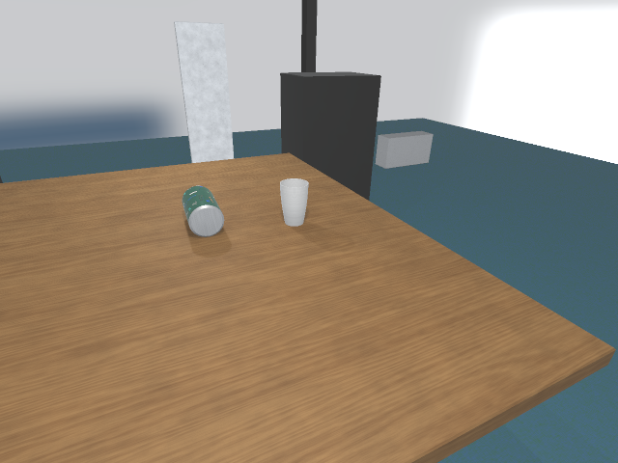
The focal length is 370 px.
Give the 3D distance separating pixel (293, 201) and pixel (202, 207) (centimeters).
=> 17.3 cm
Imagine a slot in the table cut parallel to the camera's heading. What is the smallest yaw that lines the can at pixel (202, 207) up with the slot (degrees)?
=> 24°
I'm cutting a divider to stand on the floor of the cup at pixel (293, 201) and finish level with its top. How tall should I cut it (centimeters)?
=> 8.4 cm
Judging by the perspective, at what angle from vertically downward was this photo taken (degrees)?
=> 63°
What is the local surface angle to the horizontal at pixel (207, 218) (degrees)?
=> 90°
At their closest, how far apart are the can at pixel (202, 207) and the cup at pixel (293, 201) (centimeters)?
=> 12.0 cm
